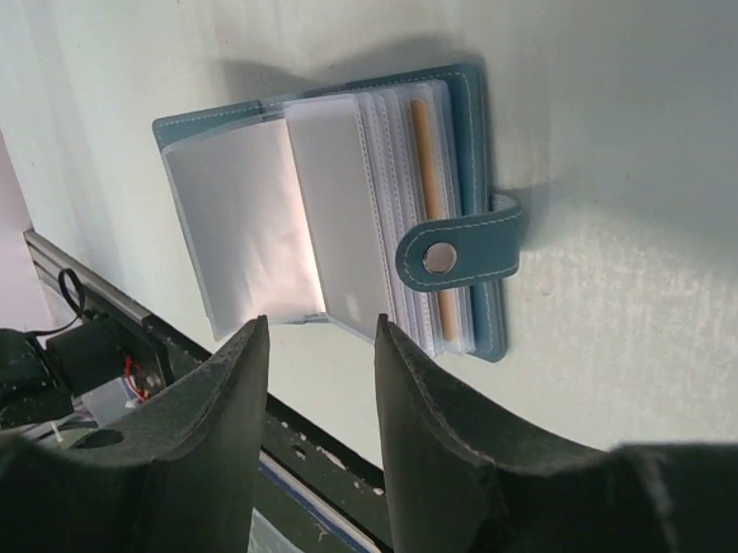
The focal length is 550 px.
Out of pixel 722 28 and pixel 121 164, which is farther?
pixel 121 164

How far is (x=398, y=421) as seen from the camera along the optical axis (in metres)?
0.104

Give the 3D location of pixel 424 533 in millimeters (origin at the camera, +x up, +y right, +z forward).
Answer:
(-36, 8, 79)

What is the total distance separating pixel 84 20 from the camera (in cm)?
34.8

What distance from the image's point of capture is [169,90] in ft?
0.993

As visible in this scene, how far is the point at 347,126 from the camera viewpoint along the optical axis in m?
0.172

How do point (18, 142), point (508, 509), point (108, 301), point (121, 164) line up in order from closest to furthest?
point (508, 509) → point (121, 164) → point (108, 301) → point (18, 142)

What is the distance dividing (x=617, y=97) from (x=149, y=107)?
0.277 metres

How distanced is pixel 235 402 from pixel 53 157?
0.515 m

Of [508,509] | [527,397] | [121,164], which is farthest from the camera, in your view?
[121,164]

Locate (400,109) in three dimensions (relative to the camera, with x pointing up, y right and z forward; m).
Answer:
(0.051, 0.009, 0.169)

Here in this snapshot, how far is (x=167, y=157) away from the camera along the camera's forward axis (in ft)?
0.687

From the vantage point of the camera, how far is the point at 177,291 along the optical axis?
1.323 ft

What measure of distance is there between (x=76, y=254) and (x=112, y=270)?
0.321 ft

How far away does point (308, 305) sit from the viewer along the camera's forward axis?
24.5cm

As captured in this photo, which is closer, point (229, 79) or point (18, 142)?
point (229, 79)

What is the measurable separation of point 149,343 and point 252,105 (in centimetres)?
29.6

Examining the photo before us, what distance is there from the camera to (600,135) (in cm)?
15.2

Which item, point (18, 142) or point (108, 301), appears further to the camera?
point (18, 142)

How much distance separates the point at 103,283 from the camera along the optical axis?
0.527m

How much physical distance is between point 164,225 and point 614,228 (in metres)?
0.304

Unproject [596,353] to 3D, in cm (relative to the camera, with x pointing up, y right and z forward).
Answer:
(-2.4, 7.1, 17.8)

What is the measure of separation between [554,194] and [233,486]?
0.124 m
